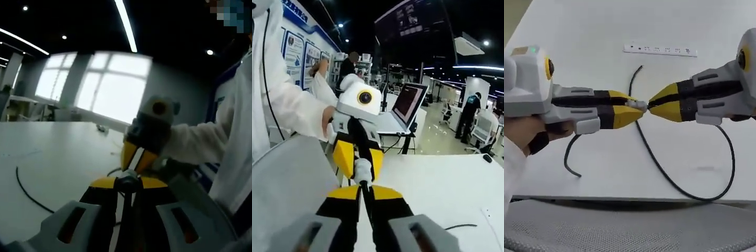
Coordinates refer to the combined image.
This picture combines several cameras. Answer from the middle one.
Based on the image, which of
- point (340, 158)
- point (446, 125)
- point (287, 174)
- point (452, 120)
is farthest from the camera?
point (446, 125)

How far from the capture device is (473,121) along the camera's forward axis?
2.77 m

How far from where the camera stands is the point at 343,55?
3.80 metres

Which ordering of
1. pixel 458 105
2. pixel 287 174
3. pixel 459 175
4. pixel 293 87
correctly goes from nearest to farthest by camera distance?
pixel 287 174, pixel 293 87, pixel 459 175, pixel 458 105

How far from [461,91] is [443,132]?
2829 millimetres

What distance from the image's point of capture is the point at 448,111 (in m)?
3.96

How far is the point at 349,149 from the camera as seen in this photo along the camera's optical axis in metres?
0.15

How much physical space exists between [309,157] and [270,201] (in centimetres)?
17.0

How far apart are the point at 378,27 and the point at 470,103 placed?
10.815 ft

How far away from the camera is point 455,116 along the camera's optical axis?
3595 mm

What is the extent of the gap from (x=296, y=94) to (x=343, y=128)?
0.631 ft

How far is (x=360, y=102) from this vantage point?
0.726 feet

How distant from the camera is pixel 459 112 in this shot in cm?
337.6

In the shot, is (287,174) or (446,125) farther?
(446,125)

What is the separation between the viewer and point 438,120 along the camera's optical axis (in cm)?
449.9

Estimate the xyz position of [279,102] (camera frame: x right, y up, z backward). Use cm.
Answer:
(-24.4, 6.2, -24.4)

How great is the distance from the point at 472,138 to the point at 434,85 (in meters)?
3.17

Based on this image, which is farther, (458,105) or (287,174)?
(458,105)

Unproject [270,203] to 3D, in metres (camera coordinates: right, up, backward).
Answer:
(-0.202, -0.149, -0.140)

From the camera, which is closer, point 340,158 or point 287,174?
point 340,158

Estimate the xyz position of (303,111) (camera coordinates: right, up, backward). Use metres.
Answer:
(-0.175, 0.036, -0.265)

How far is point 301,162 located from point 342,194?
24.6 cm

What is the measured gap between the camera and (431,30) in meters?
0.39
